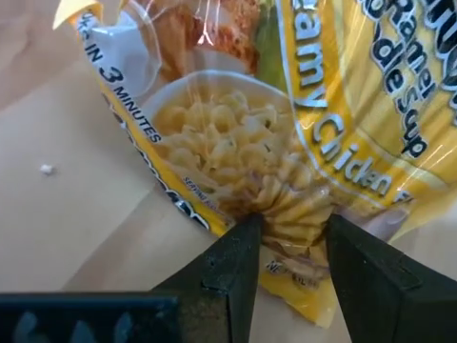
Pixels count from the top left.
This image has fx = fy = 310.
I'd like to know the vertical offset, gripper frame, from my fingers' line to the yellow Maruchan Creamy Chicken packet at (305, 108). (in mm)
Go 43 millimeters up.
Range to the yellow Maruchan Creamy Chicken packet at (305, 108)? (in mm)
Roughly 88 millimeters from the viewpoint.
